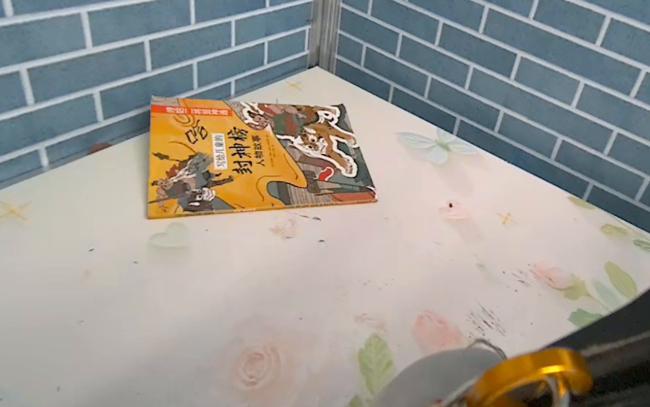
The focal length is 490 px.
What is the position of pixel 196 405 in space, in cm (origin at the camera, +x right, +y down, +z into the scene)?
(-8.2, 12.8, 37.4)

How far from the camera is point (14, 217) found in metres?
0.493

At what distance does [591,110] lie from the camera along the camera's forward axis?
1.919 feet

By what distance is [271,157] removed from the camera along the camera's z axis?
57.3 centimetres

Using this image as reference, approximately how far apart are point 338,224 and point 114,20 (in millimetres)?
307

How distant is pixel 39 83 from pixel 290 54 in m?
0.352

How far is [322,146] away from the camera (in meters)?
0.601

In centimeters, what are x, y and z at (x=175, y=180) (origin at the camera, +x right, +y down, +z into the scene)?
(-14.1, -2.3, 53.2)

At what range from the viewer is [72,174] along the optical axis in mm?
541

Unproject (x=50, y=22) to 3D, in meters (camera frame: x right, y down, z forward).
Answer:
(-0.249, -0.162, 0.519)

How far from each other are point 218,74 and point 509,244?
0.442 meters

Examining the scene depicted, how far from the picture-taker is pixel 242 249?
0.483m

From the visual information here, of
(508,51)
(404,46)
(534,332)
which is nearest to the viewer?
(534,332)

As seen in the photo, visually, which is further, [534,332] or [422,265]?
[422,265]

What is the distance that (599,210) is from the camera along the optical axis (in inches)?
23.18

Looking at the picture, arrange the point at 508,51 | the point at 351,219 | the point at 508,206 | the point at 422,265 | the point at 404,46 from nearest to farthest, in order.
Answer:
1. the point at 422,265
2. the point at 351,219
3. the point at 508,206
4. the point at 508,51
5. the point at 404,46

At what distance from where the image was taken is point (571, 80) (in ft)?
1.922

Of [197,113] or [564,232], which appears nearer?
[564,232]

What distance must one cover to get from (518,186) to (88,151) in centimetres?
50.5

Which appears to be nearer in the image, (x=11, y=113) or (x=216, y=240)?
(x=216, y=240)

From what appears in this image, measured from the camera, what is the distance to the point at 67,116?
0.575m

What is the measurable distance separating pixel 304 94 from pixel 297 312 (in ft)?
1.202

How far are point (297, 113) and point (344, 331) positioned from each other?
0.992 feet
